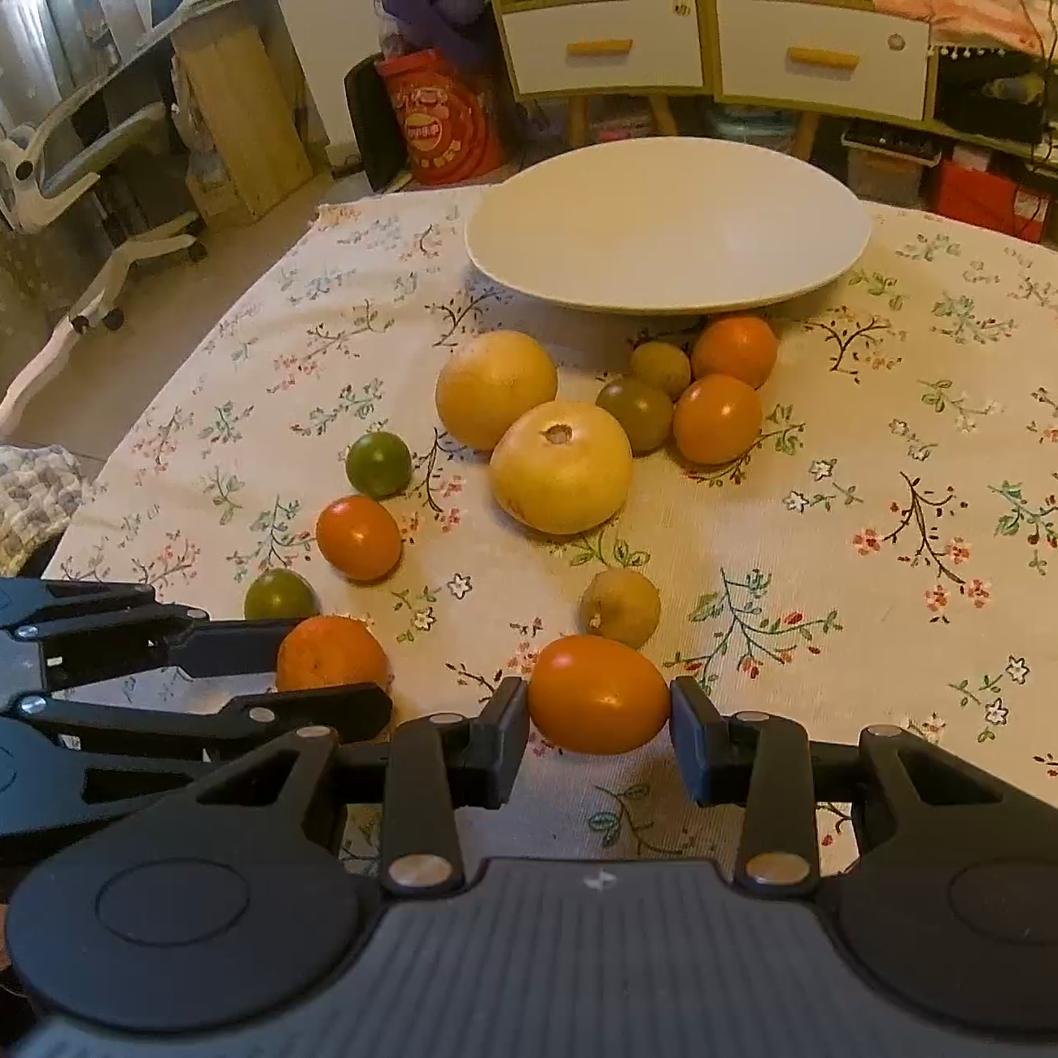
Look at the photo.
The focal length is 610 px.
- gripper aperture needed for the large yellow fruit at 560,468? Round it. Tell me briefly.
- Probably around 5 cm.
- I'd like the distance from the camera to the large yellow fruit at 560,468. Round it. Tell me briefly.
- 20 cm.
